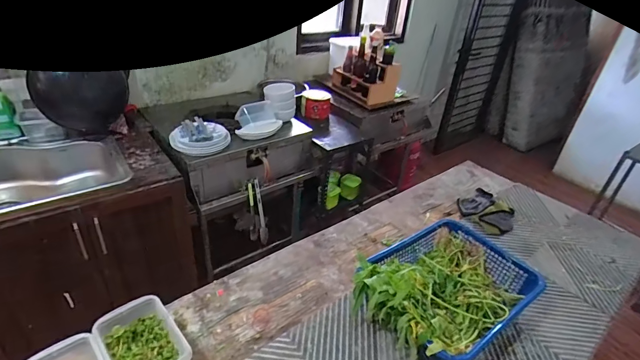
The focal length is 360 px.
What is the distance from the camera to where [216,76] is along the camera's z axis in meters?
1.802

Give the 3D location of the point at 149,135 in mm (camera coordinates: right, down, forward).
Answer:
(-711, -187, 1504)

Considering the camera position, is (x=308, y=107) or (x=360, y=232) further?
(x=308, y=107)

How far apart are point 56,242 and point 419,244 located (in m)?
1.118

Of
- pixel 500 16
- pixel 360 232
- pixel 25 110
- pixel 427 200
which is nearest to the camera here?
pixel 360 232

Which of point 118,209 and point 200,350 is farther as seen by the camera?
point 118,209

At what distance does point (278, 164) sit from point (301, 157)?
122 mm

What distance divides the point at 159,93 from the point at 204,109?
224mm

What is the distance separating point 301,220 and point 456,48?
5.562 ft

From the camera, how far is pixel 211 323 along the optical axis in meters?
0.712

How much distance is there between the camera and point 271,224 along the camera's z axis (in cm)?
181.6

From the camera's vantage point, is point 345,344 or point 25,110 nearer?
point 345,344

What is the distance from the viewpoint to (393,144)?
209.9 centimetres

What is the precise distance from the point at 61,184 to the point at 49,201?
1.435 feet

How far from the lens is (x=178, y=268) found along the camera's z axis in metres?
1.479

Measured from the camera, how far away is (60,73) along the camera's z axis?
1.297 metres

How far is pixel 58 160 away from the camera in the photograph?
1575mm

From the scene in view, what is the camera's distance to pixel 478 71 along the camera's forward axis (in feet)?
8.162

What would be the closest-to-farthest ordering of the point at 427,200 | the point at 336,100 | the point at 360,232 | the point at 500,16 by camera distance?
the point at 360,232, the point at 427,200, the point at 336,100, the point at 500,16

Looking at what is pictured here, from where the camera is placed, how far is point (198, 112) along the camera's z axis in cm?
169.5

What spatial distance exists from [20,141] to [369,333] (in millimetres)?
1510

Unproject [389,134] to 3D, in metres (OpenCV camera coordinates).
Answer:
(0.395, -0.260, 2.045)

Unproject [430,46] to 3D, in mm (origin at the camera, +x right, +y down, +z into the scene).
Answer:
(791, -955, 2582)
